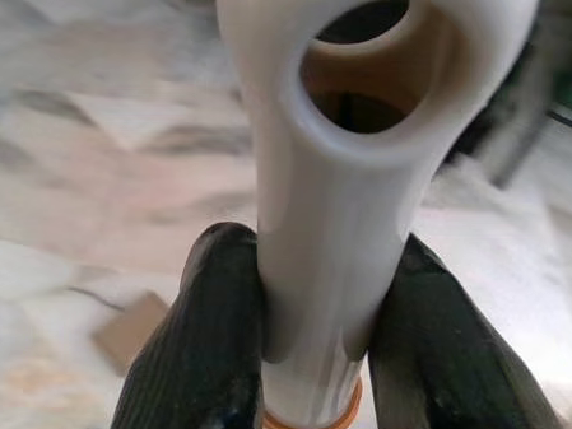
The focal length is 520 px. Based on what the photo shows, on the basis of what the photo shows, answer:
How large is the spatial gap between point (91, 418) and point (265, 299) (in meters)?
0.814

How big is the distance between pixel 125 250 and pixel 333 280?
0.926 m

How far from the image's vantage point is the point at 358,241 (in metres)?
0.067

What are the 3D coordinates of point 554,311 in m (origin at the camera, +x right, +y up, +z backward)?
(0.506, -0.182, -0.986)

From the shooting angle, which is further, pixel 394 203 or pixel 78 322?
pixel 78 322

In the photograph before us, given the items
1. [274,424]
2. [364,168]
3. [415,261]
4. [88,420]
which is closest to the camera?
[364,168]

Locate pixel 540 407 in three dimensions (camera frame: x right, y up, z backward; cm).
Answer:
(3.0, -2.3, -6.2)

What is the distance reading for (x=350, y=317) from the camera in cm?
7.9

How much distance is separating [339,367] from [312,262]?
0.029m

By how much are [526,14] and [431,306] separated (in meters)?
0.039

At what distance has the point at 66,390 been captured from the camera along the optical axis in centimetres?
79.7

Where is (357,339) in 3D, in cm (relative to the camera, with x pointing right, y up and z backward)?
(1.2, -2.0, -8.5)

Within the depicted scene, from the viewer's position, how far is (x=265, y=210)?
0.070 metres

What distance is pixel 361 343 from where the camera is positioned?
8.7cm

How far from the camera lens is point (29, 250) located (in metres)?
0.923

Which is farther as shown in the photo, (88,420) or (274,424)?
(88,420)

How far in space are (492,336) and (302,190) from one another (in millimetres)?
31

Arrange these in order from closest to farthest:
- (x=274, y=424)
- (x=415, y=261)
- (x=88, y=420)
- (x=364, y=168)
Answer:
(x=364, y=168) → (x=415, y=261) → (x=274, y=424) → (x=88, y=420)

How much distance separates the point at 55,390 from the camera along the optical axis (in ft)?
2.610

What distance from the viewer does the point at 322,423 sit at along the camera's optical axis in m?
0.106

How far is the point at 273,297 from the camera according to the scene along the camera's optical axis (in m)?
0.079

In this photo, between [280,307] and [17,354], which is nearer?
[280,307]
